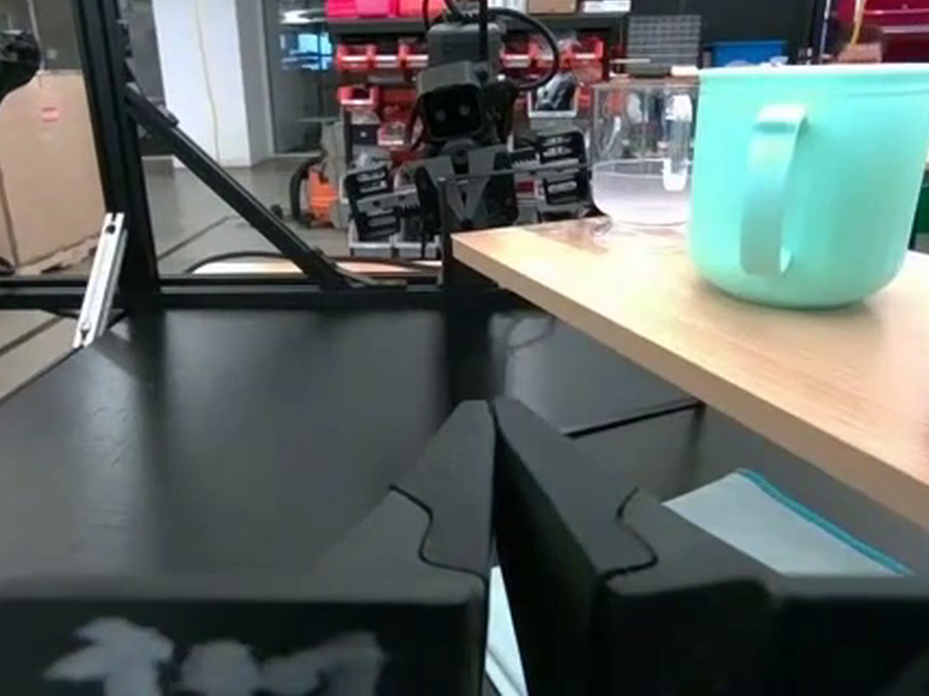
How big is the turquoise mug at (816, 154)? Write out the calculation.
Actual size ≈ 8.9 cm
Edges: (808, 308), (822, 67)
Apparent size = √((822 - 808)² + (308 - 67)²) = 241 px
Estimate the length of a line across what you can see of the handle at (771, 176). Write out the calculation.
Actual size ≈ 5.9 cm
Edges: (761, 275), (779, 104)
Apparent size = √((779 - 761)² + (275 - 104)²) = 172 px
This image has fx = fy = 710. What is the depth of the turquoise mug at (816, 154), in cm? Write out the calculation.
Depth = focal length · actual size / apparent size = 710 · 8.9 / 241 = 26.2 cm
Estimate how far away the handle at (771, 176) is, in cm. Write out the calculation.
Depth = focal length · actual size / apparent size = 710 · 5.9 / 172 = 24.4 cm
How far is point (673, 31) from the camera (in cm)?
358.0
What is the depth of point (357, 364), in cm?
61.9
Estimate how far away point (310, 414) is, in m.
0.53
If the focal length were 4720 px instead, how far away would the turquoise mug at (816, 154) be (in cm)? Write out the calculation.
Depth = focal length · actual size / apparent size = 4720 · 8.9 / 241 = 174.3 cm
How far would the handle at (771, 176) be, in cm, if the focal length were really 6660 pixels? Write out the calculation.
Depth = focal length · actual size / apparent size = 6660 · 5.9 / 172 = 228.5 cm
